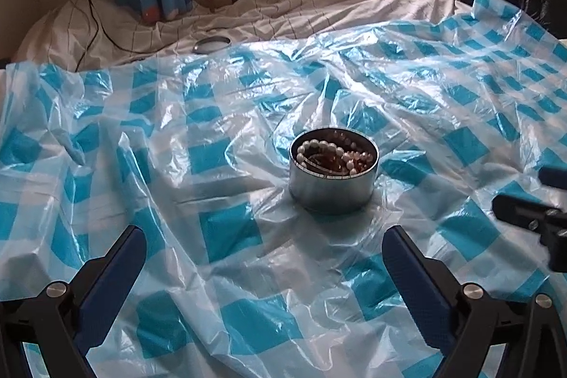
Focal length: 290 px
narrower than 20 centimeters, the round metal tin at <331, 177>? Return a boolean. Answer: True
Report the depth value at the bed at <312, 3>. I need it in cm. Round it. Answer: 91 centimeters.
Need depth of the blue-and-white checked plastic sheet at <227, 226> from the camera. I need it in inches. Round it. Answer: 11 inches.
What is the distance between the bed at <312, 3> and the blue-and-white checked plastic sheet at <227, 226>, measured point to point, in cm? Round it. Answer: 87 centimeters.
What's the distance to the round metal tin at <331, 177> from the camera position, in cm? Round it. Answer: 27 centimeters.
